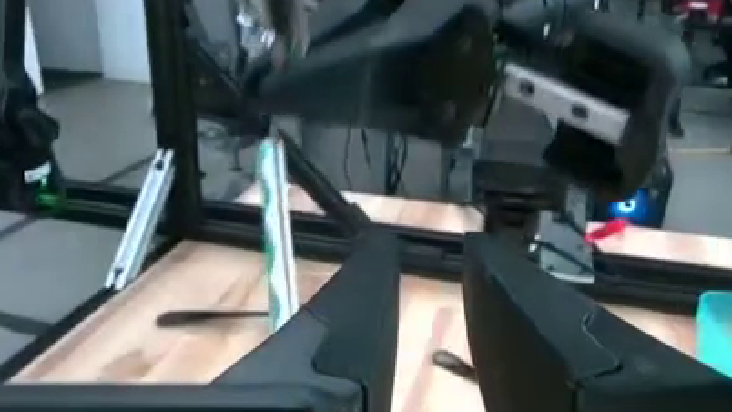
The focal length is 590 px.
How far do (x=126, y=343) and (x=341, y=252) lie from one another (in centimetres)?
22.7

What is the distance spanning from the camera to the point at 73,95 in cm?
411.2

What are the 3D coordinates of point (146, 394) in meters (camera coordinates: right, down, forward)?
(-0.013, 0.011, 0.036)

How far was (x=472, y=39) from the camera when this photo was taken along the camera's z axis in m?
0.19

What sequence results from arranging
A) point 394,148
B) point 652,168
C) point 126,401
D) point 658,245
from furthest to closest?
point 394,148
point 658,245
point 652,168
point 126,401

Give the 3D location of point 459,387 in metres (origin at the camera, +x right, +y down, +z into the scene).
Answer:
(0.073, 0.140, 0.470)

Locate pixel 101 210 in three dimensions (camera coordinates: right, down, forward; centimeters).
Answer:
(-32.2, 0.4, 73.2)

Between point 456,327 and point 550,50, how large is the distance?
1.251 ft

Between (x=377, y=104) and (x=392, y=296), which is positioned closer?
(x=392, y=296)

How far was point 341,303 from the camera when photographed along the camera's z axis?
3.04 inches

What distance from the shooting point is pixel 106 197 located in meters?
0.75

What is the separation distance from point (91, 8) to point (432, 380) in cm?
438.0

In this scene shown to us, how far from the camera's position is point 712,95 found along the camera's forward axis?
4017 millimetres

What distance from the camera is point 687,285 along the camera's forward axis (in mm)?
584

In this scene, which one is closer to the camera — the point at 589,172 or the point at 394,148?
the point at 589,172

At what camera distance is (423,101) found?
203mm

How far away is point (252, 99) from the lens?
170 millimetres

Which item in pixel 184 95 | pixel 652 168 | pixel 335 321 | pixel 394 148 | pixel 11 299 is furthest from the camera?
pixel 11 299

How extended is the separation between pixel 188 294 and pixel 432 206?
33.2 cm

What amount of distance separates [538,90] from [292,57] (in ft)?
0.28

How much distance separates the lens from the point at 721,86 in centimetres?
396.9

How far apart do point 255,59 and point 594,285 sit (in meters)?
0.49

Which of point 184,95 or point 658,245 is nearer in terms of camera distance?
point 184,95
